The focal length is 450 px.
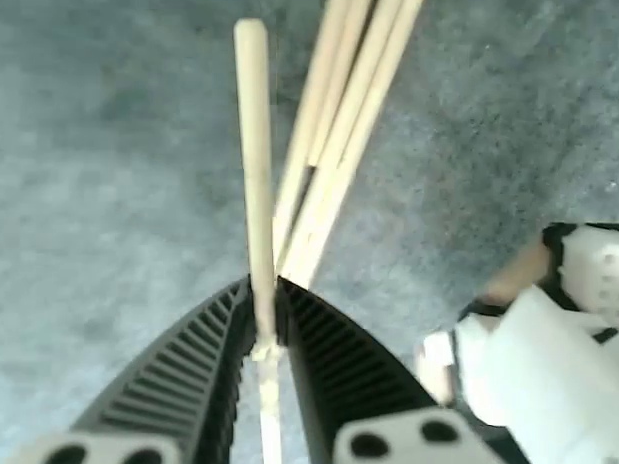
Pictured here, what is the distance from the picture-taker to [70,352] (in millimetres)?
175

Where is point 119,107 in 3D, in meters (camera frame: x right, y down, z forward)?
(-0.055, -0.036, 0.132)

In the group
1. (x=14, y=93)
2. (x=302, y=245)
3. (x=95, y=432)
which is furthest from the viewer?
(x=302, y=245)

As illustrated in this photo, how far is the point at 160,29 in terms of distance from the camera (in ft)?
0.409

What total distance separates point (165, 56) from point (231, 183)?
45 mm

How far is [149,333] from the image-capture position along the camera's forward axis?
0.587 feet

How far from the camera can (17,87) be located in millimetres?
122

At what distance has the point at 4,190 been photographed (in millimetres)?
136

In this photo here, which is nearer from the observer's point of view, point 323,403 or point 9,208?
point 323,403

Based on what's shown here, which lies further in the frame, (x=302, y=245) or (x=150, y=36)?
(x=302, y=245)

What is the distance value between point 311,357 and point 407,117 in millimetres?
95

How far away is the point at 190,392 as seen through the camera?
0.293ft

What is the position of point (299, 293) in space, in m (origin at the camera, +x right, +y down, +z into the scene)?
(-0.003, 0.017, 0.125)

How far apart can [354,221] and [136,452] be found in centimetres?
12.1

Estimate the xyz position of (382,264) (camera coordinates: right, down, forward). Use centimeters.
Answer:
(3.1, 1.4, 19.3)

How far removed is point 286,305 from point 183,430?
0.047 metres

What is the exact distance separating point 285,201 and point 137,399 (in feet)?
0.296

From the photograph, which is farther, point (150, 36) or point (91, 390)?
point (91, 390)

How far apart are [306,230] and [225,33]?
73mm

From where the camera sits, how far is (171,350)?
0.330ft

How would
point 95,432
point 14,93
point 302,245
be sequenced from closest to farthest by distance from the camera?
point 95,432, point 14,93, point 302,245

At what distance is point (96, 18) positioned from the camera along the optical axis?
0.391 ft

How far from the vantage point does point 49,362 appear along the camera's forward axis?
0.574ft
